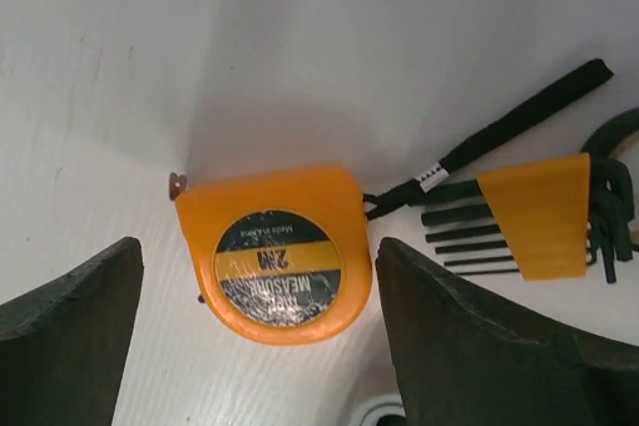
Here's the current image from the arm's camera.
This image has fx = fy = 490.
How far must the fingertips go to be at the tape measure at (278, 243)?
Distance is 0.8 centimetres.
